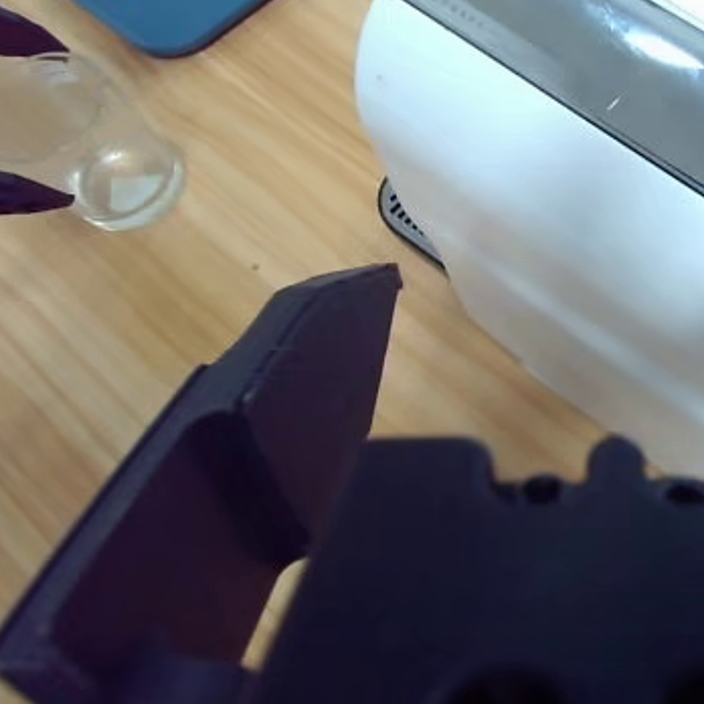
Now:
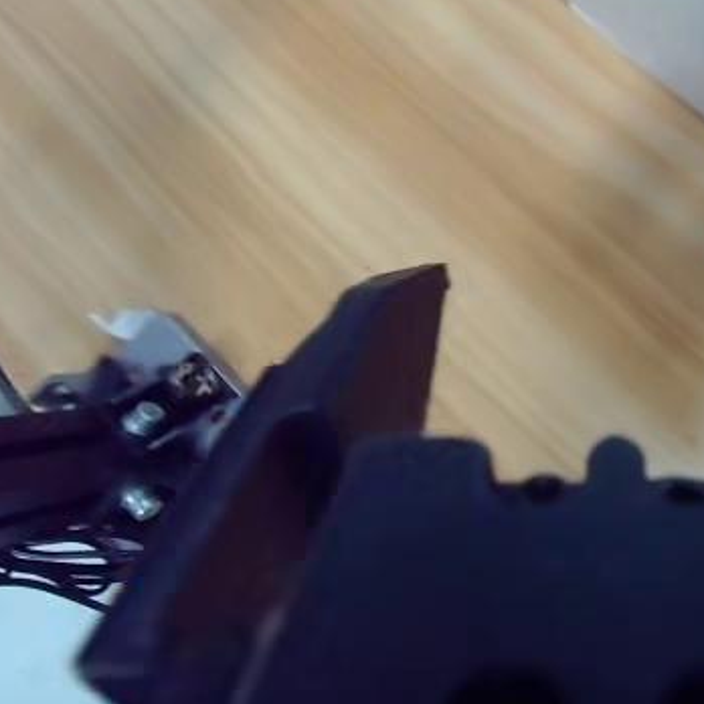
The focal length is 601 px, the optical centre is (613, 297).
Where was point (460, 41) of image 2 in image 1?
[420, 396]
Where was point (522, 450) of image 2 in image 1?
out of view
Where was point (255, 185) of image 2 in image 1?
hidden
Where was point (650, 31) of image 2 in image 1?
[610, 412]
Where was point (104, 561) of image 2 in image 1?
out of view
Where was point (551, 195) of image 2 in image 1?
hidden
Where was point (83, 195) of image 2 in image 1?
out of view
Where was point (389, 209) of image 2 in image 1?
hidden
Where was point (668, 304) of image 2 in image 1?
hidden
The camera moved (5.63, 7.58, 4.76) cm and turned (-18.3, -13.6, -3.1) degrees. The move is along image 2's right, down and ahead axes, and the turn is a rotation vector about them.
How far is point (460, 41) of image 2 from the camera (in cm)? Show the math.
Match in image 1: (420, 396)
Lens distortion: small
Without the rotation = (420, 396) rotated by (18.3, 13.6, 3.1) degrees = (570, 195)
Parallax in y = 195 - 41 = 154 px
Pixels from centre = 195 - 297 = -102 px
Depth = (focal length * move down - pixels from centre * move ahead) / parallax = (601 * 7.58 - (-102) * 4.76) / 154 = (4555.58 - (-485.52)) / 154 = 5041.1 / 154 = 32.7 cm
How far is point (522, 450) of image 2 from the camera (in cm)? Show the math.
Match in image 1: out of view, so can't triangulate
Depth by eye: about 30.6 cm
